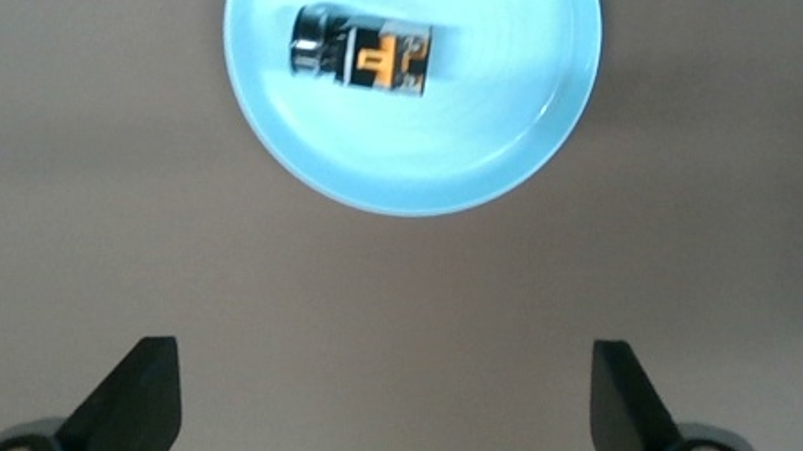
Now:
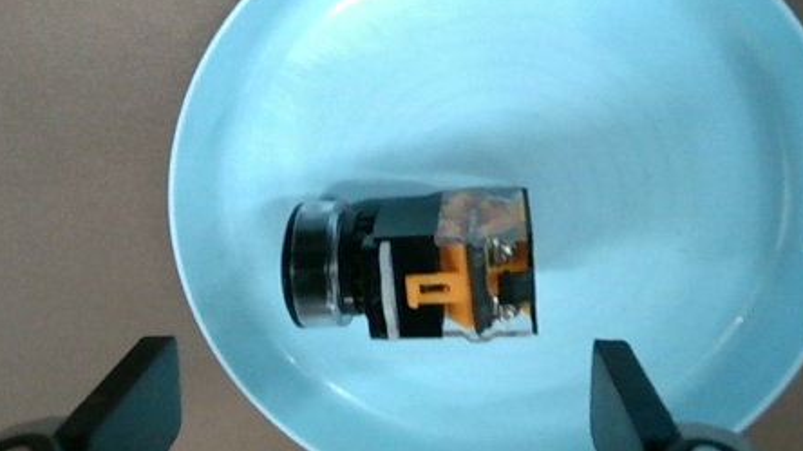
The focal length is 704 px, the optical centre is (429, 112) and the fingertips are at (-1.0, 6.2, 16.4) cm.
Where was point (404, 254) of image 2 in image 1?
[362, 37]
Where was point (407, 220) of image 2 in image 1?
[366, 23]
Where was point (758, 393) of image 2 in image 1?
[541, 151]
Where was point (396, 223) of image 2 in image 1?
[360, 23]
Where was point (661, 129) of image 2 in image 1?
[511, 6]
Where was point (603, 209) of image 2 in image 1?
[472, 47]
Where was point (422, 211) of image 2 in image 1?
[375, 20]
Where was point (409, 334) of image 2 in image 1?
[355, 82]
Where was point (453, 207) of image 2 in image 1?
[391, 24]
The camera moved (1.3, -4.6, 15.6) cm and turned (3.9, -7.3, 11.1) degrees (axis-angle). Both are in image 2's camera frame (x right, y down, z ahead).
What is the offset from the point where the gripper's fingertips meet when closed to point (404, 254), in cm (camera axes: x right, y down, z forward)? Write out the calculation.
Same point in image 1: (362, 37)
Lens distortion: small
Without the rotation = (362, 37) rotated by (-3.9, 7.3, -11.1) degrees = (443, 91)
Shift in y = 91 - 254 = -163 px
Pixels from centre = 91 - 112 = -21 px
Depth = (focal length * move down - pixels from centre * move ahead) / shift = (704 * (-4.6) - (-21) * 15.6) / (-163) = (-3238.4 - (-327.6)) / (-163) = -2910.8 / (-163) = 17.9 cm
Right of the camera = (x - centre x) * depth / focal length = (404 - 429) * 17.9 / 704 = -0.6 cm
Down from the camera = (y - centre y) * depth / focal length = (254 - 112) * 17.9 / 704 = 3.6 cm
Offset = (right, down, depth) - fingertips = (-0.6, 3.6, 17.9) - (-1.0, 6.2, 16.4) = (0.4, -2.6, 1.5) cm
Would the fingertips close on that exact spot? no
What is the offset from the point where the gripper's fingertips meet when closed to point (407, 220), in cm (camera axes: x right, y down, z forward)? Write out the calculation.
Same point in image 1: (366, 23)
Lens distortion: small
Without the rotation = (366, 23) rotated by (-3.9, 7.3, -11.1) degrees = (444, 76)
Shift in y = 76 - 220 = -144 px
Pixels from centre = 76 - 112 = -36 px
Depth = (focal length * move down - pixels from centre * move ahead) / shift = (704 * (-4.6) - (-36) * 15.6) / (-144) = (-3238.4 - (-561.6)) / (-144) = -2676.8 / (-144) = 18.6 cm
Right of the camera = (x - centre x) * depth / focal length = (407 - 429) * 18.6 / 704 = -0.6 cm
Down from the camera = (y - centre y) * depth / focal length = (220 - 112) * 18.6 / 704 = 2.9 cm
Offset = (right, down, depth) - fingertips = (-0.6, 2.9, 18.6) - (-1.0, 6.2, 16.4) = (0.4, -3.3, 2.2) cm
Would the fingertips close on that exact spot? no
